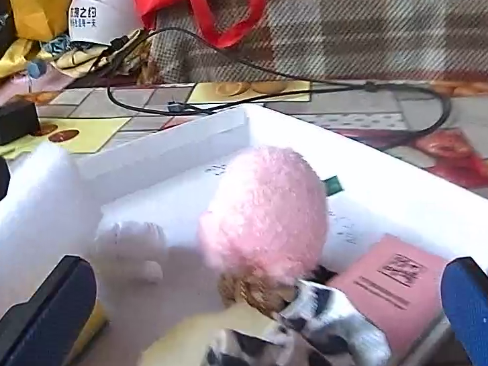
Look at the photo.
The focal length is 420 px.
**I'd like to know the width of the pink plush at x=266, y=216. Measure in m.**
Close to 0.056 m.

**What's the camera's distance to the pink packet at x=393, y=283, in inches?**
7.0 in or so.

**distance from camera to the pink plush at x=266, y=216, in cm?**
18.0 cm or so.

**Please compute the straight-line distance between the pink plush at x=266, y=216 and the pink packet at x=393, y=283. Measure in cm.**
Roughly 6.7 cm.

